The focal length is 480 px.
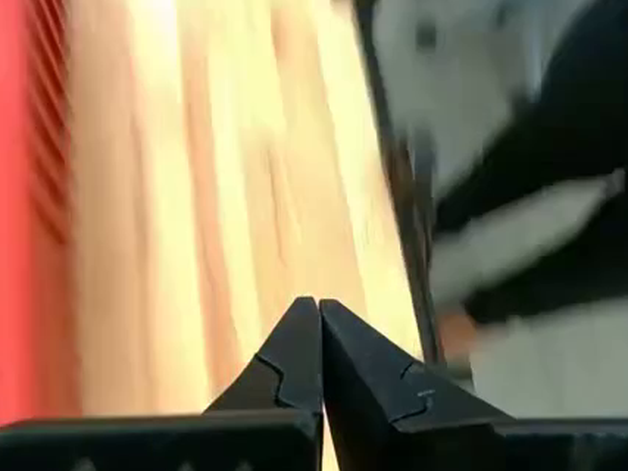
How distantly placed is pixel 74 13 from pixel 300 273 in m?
0.341

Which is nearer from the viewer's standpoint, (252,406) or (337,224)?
(252,406)

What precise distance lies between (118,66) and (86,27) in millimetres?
56

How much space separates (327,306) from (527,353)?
139.2 centimetres

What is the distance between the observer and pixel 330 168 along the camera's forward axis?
470 millimetres

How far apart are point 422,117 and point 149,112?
4.029 feet

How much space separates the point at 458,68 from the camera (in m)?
1.626

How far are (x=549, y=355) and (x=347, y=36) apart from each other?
1.156 metres

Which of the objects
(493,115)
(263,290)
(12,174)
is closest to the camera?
(12,174)

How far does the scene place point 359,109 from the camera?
0.502m

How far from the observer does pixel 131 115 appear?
1.423 ft

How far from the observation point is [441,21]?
5.489ft

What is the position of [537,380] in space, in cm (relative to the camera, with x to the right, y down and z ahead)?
(59.3, 38.7, 132.3)

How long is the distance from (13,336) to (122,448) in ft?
0.594

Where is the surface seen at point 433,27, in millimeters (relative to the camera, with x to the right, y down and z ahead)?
(403, -713, 1655)

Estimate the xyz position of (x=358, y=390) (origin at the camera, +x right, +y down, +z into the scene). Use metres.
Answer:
(0.007, 0.024, 0.074)

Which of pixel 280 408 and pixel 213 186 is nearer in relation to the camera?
pixel 280 408

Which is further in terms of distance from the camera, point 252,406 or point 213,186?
point 213,186

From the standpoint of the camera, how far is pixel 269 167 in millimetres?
453

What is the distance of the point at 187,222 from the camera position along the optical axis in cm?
41.4

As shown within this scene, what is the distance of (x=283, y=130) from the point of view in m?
0.472

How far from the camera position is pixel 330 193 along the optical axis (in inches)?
18.17

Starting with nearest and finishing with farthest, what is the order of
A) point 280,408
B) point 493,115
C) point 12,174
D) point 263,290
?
point 280,408
point 12,174
point 263,290
point 493,115
